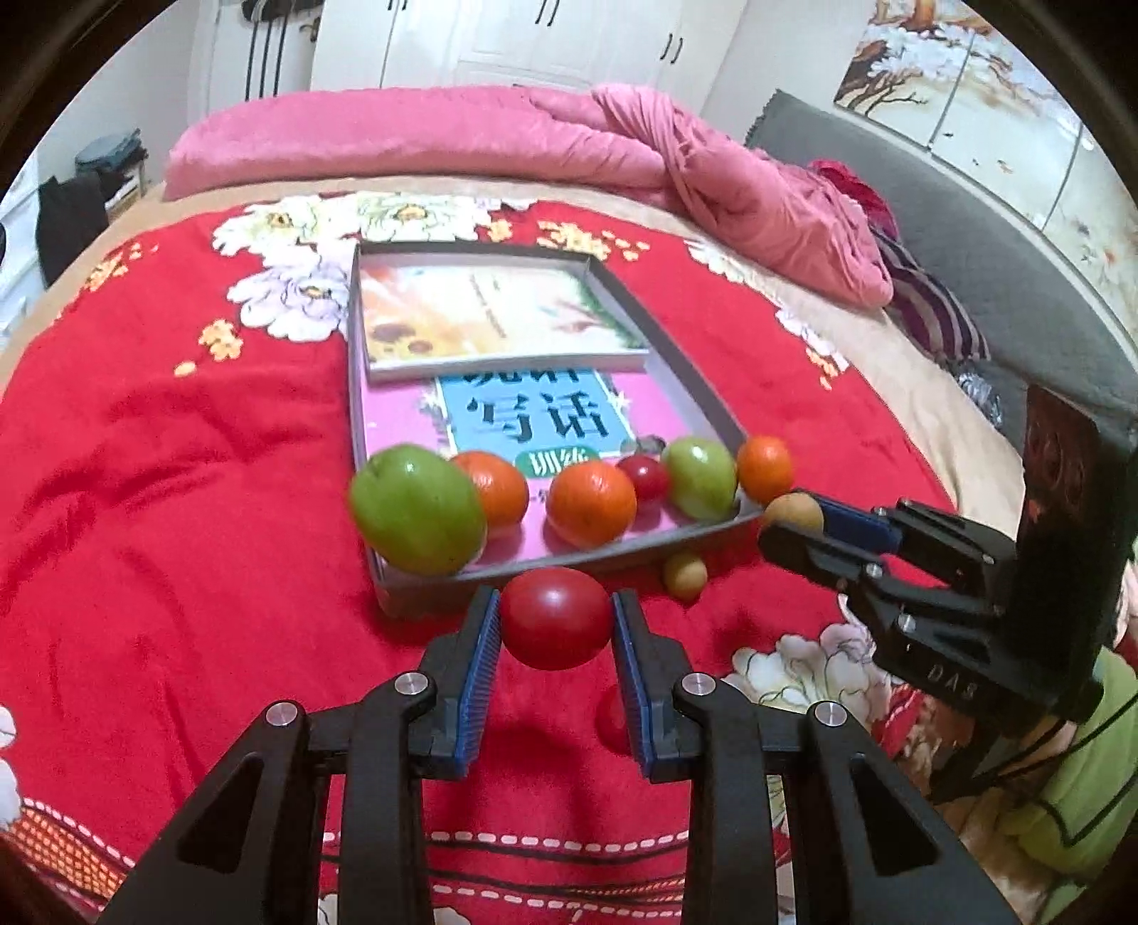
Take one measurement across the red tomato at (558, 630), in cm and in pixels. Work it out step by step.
Real size ≈ 2.7 cm
Edge pixels: (551, 568), (563, 670)
Apparent size = √((563 - 551)² + (670 - 568)²) = 103 px
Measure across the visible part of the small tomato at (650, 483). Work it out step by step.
Real size ≈ 2.8 cm
Edge pixels: (633, 455), (662, 501)
Apparent size = √((662 - 633)² + (501 - 455)²) = 54 px
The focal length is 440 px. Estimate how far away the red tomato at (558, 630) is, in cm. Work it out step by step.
Depth = focal length · real size / apparent size = 440 · 2.7 / 103 = 11.5 cm
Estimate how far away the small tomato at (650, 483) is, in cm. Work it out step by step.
Depth = focal length · real size / apparent size = 440 · 2.8 / 54 = 22.8 cm
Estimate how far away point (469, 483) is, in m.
0.15
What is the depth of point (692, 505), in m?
0.23
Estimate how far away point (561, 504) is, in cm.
19.4
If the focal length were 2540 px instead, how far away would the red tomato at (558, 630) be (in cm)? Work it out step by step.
Depth = focal length · real size / apparent size = 2540 · 2.7 / 103 = 66.6 cm
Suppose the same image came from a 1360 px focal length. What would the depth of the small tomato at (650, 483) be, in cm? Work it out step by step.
Depth = focal length · real size / apparent size = 1360 · 2.8 / 54 = 70.5 cm
